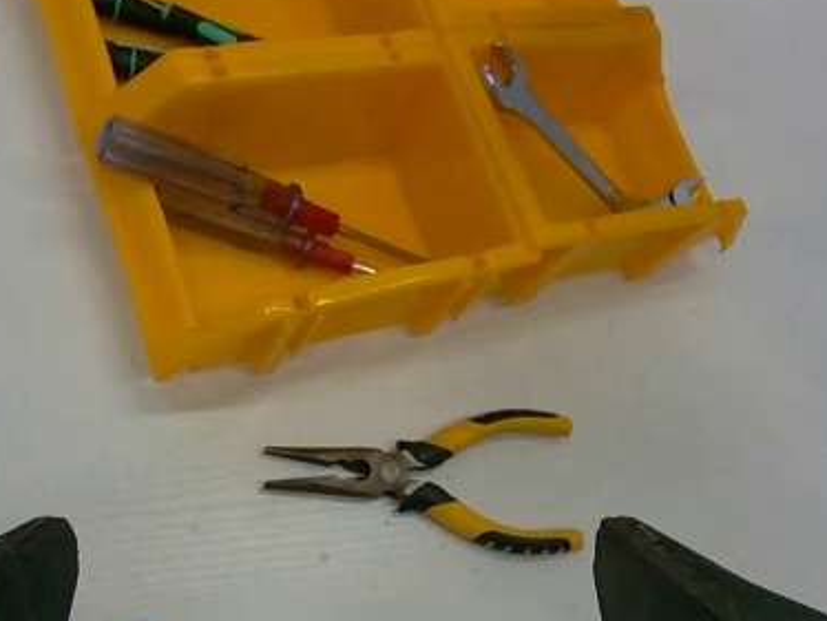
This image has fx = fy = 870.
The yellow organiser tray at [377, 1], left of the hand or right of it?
right

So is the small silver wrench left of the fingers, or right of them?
right

